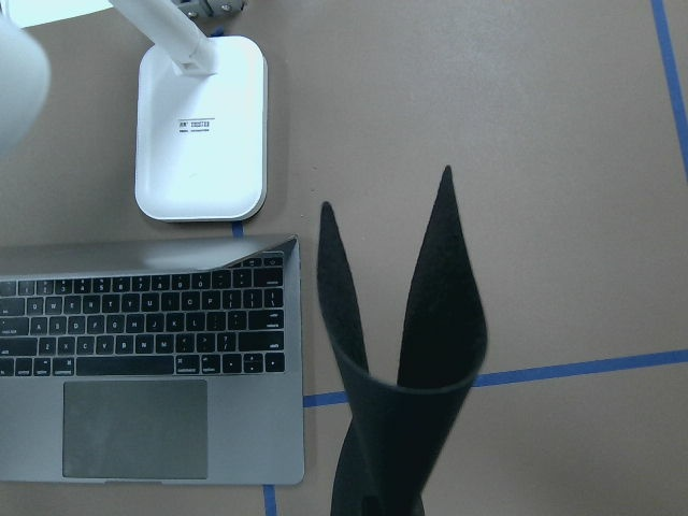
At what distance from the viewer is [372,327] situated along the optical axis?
43.1cm

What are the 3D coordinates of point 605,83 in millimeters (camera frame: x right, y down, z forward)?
(230, -152, 436)

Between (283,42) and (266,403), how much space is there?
33.3 centimetres

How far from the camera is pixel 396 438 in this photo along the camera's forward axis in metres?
0.11

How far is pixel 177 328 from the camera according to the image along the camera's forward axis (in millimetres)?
445

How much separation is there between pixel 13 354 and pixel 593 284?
1.717 ft

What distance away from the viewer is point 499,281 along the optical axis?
1.400ft

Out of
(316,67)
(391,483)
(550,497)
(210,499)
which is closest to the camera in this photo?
(391,483)

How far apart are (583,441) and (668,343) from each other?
0.11 metres

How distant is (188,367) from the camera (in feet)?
1.44

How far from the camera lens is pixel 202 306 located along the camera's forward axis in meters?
0.45

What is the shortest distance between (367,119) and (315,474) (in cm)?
31.8

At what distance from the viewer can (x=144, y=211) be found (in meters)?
0.46

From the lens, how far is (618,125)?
431 millimetres

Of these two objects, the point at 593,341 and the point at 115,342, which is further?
the point at 115,342

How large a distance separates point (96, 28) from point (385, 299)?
1.280 ft

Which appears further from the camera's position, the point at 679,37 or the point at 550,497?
the point at 679,37

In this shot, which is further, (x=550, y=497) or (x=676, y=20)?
(x=676, y=20)

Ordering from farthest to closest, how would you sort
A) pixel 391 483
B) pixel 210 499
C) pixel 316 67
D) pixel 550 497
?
pixel 316 67 > pixel 210 499 > pixel 550 497 > pixel 391 483

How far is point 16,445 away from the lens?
1.476 feet

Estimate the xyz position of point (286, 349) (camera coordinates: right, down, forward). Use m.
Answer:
(-0.050, 0.082, 0.433)

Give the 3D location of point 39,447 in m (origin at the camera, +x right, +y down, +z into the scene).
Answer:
(-0.276, 0.174, 0.447)

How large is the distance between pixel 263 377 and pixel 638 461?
1.039 feet
